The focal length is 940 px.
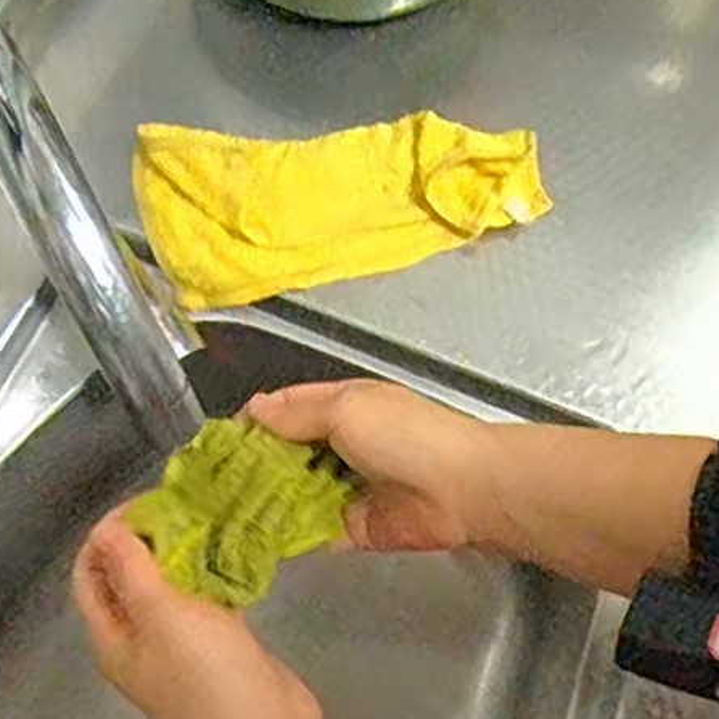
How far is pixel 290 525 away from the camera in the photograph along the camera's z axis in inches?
16.24

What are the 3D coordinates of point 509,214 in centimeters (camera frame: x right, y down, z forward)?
(9.2, -8.9, 57.8)

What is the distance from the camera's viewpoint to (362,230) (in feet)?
1.904

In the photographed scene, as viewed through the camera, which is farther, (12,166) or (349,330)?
(349,330)

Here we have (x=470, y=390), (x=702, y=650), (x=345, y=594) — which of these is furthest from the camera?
(x=345, y=594)

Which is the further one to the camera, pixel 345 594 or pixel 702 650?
pixel 345 594

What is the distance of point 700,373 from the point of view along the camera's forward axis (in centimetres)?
54.9

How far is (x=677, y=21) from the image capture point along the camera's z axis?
0.802 m

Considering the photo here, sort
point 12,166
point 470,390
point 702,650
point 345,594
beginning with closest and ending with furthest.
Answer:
point 12,166
point 702,650
point 470,390
point 345,594

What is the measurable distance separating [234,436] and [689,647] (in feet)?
0.708

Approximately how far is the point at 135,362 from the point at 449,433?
0.152m

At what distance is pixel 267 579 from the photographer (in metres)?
0.409

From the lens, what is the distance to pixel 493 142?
0.589 meters

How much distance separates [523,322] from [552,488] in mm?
198

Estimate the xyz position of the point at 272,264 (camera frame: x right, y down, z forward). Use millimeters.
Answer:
(-53, -57, 570)

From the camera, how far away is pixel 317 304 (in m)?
0.565

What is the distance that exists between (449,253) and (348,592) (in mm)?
247

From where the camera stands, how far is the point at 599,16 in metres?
0.812

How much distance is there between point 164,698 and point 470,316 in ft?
0.976

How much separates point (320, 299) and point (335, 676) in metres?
0.264

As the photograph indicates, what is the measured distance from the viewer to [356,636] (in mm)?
641

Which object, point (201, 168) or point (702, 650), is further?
point (201, 168)

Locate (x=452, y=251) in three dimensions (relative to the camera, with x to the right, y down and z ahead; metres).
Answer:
(0.057, -0.066, 0.575)
